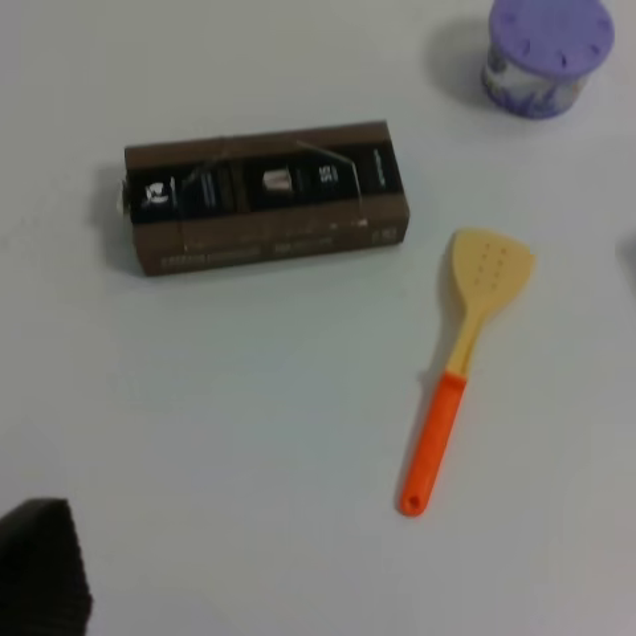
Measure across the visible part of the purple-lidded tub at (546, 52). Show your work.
Real size ≈ 7.2 cm
Opposite edges: (486, 59), (606, 59)
Apparent size = 606 - 486 = 120 px
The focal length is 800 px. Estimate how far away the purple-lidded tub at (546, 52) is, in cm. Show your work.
Depth = focal length × real size / apparent size = 800 × 7.2 / 120 = 48.0 cm
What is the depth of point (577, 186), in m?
0.513
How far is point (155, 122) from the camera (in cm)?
50.4
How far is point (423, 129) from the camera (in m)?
0.521
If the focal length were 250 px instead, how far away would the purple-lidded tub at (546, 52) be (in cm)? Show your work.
Depth = focal length × real size / apparent size = 250 × 7.2 / 120 = 15.0 cm
